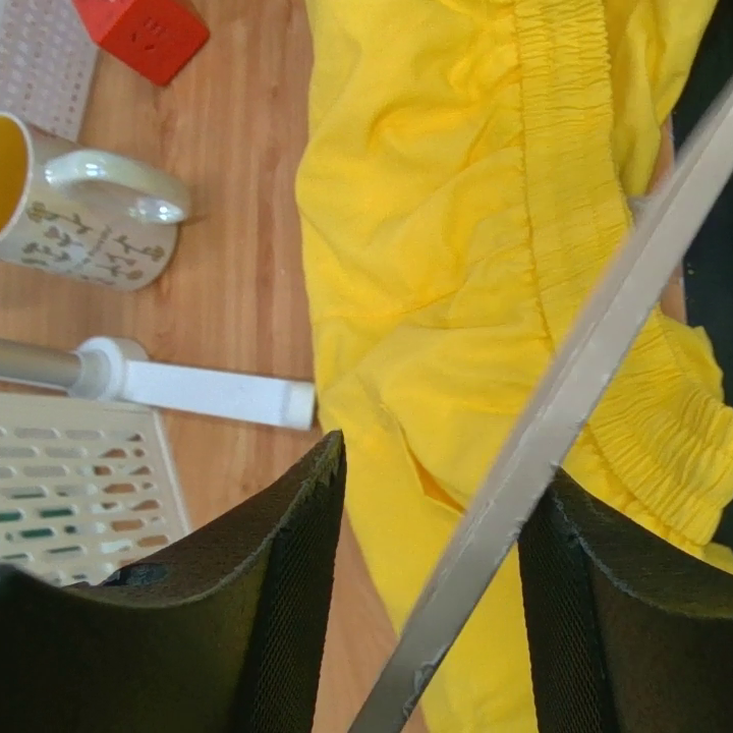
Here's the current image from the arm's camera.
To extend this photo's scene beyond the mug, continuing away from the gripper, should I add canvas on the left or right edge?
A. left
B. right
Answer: A. left
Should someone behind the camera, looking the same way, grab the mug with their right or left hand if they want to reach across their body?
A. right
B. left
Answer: A. right
